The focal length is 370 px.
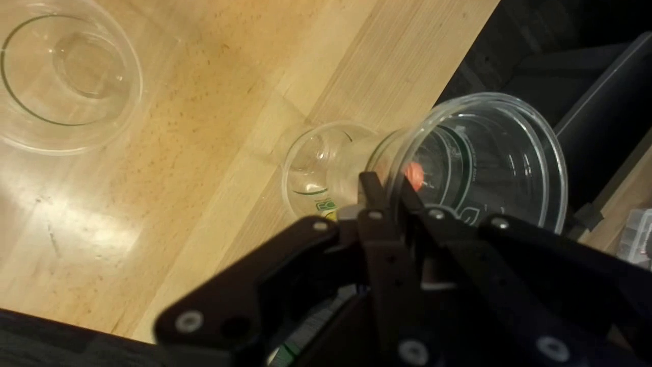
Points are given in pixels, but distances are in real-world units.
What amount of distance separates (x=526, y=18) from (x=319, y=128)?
1465 millimetres

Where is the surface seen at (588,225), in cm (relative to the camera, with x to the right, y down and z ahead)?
(63.5, 11.3, 91.2)

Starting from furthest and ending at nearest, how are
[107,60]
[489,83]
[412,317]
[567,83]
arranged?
[489,83], [567,83], [107,60], [412,317]

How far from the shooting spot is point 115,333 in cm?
38.5

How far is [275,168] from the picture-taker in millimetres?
388

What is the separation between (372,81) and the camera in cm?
39.5

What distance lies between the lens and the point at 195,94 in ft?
1.112

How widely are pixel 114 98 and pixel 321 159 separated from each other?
200 mm

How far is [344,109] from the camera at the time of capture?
15.51 inches

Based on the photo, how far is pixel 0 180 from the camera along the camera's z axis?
1.012ft

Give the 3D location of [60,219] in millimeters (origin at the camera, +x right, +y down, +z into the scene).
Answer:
(-241, 36, 333)

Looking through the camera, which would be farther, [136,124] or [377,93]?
[377,93]

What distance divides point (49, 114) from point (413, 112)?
34.8 centimetres

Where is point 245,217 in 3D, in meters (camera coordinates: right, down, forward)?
(-0.088, 0.041, 0.394)

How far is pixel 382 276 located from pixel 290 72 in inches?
11.92

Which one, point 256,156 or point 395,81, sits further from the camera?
point 395,81

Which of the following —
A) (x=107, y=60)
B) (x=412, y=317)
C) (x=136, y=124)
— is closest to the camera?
(x=412, y=317)

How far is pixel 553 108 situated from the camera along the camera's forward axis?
123.8 cm

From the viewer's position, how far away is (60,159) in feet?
1.046

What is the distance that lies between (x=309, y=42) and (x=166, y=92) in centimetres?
14.0

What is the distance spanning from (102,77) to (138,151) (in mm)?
68

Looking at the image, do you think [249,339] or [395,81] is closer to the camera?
[249,339]

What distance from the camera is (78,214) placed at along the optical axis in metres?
0.337
